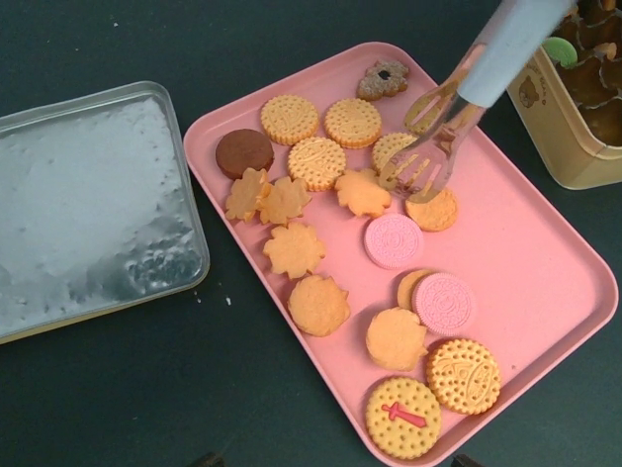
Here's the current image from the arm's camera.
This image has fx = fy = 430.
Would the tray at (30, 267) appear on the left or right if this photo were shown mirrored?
Right
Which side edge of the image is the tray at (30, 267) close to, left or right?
Left
